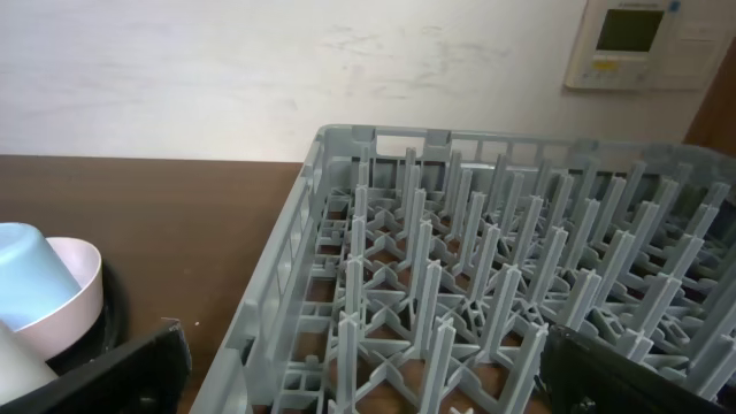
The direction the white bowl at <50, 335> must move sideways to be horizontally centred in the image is right.
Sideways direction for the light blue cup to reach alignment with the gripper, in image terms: right.
